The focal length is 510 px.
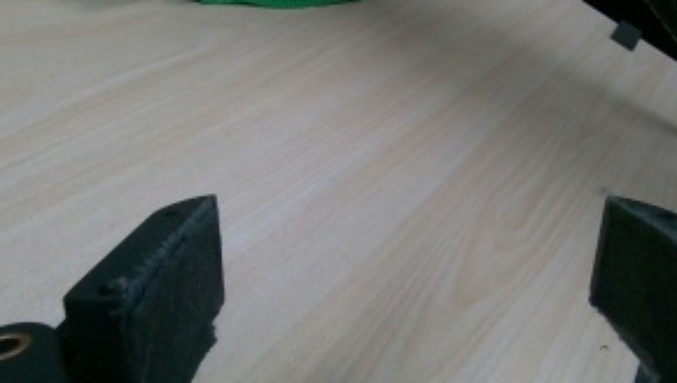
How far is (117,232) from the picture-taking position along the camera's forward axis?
165 millimetres

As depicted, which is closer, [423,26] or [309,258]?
[309,258]

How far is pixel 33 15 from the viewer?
0.22 meters

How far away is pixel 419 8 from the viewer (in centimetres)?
32.4

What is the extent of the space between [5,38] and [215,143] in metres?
0.09

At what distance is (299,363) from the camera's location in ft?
0.51

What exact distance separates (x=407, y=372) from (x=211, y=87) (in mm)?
141

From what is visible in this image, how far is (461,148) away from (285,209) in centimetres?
10.0

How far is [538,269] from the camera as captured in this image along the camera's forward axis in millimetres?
207

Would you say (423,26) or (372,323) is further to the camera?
(423,26)

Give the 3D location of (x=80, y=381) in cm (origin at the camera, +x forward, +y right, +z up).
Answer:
(6.7, -3.3, -2.5)

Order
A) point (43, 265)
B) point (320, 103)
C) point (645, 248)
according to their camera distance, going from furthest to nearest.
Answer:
point (320, 103) > point (43, 265) > point (645, 248)

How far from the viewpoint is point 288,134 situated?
0.22 metres

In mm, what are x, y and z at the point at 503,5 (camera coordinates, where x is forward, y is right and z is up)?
(367, 121, 137)

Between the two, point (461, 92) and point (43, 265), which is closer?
point (43, 265)

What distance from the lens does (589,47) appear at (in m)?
0.37

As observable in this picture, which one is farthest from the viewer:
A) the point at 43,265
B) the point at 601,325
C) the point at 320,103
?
the point at 320,103

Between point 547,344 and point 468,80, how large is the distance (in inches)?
6.23

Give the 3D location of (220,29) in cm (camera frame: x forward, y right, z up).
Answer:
(24.9, -5.7, 7.9)

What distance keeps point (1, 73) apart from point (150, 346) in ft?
0.56

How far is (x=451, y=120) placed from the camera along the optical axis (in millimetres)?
257

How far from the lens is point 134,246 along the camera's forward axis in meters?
0.08

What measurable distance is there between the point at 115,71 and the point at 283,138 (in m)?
0.07
